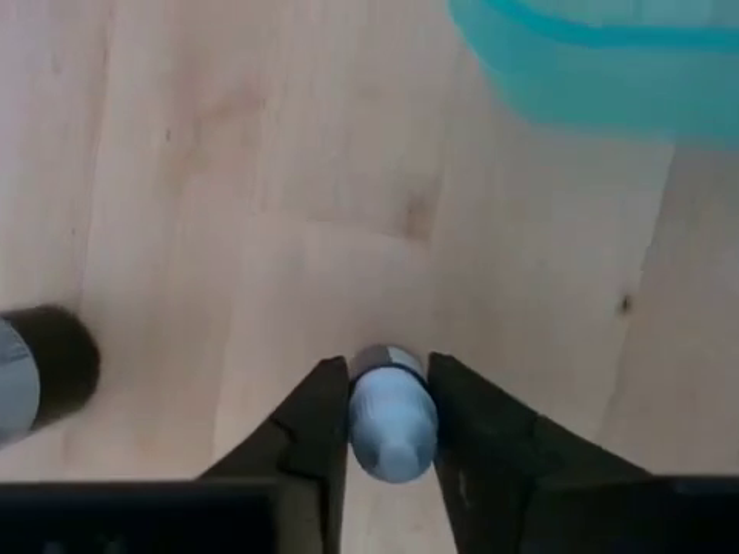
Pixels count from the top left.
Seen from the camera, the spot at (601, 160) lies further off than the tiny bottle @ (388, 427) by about 3.5 cm.
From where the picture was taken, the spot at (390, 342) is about 12.6 cm away.
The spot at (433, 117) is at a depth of 12.0 cm.
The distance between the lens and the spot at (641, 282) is 11.5 cm.
